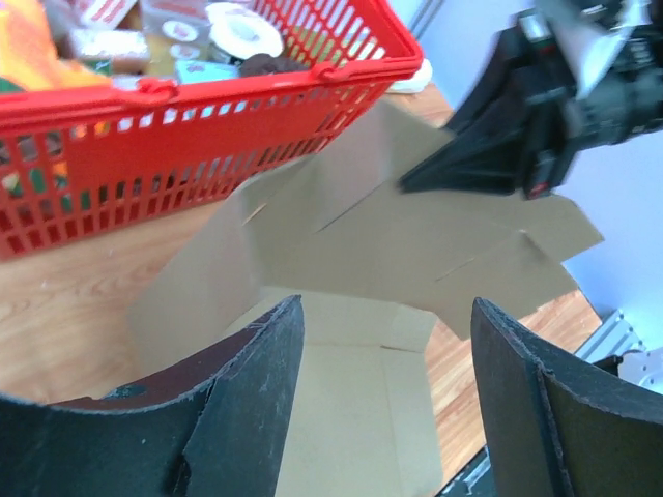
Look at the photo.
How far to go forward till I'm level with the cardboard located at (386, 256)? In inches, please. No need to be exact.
7 inches.
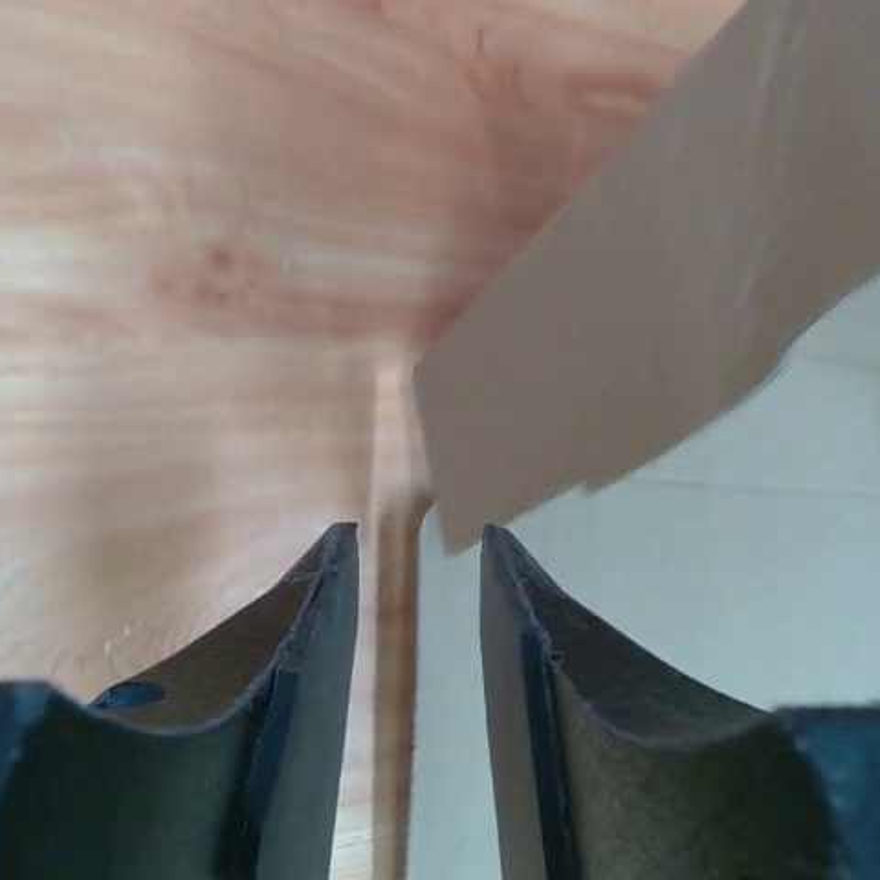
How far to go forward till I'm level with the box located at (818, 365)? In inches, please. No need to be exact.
6 inches.
